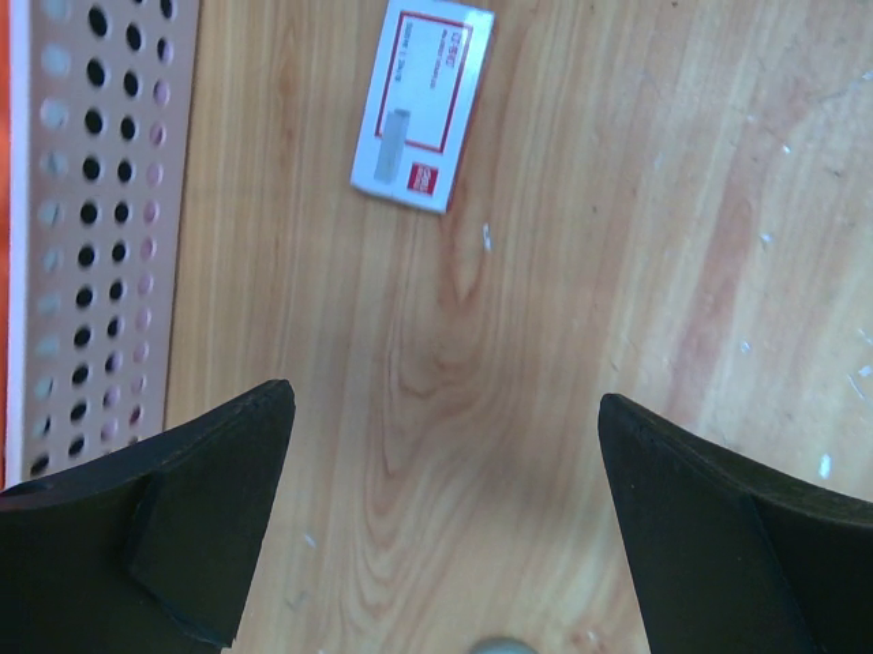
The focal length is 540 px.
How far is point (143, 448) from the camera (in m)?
0.094
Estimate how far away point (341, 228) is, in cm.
21.8
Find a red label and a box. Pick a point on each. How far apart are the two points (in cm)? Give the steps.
Red label: at (423, 177), depth ≈ 19.4 cm
Box: at (431, 51), depth ≈ 18.3 cm
Difference in the image plane ≈ 4.1 cm
Depth difference = 19.4 − 18.3 = 1.1 cm
Distance = √(difference in the image plane² + depth difference²) = √(4.1² + 1.1²) = 4.2 cm
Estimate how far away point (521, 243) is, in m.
0.203
